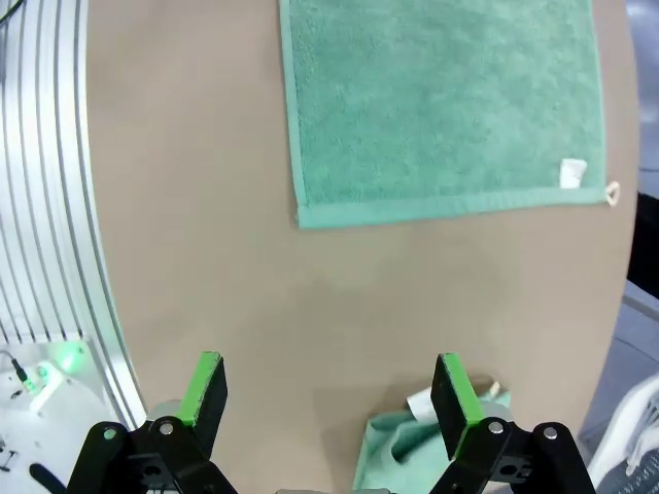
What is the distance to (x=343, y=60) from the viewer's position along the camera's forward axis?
26.2cm

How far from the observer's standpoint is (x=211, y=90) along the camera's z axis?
251mm

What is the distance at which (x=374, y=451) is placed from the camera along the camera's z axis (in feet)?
1.098

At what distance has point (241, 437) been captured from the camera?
0.341 metres

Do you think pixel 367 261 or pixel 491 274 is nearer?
pixel 367 261

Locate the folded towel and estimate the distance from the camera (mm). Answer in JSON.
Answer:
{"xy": [407, 453], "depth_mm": 314}

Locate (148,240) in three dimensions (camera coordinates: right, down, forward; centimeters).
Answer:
(-14.4, -1.2, 27.2)

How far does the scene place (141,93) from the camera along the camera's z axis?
0.239 meters

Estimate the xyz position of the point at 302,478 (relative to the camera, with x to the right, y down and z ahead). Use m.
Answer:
(-0.033, 0.254, 0.374)

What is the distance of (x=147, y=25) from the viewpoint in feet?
0.733

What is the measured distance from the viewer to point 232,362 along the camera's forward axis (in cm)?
31.5

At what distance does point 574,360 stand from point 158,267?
19.78 inches

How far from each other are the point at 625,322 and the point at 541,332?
1.789 meters

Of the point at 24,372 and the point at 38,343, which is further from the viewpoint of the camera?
the point at 38,343

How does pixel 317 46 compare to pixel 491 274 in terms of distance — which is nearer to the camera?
pixel 317 46

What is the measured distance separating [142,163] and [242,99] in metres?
0.090

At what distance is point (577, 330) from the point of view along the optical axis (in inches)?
15.66

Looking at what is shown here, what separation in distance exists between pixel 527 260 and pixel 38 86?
598 millimetres
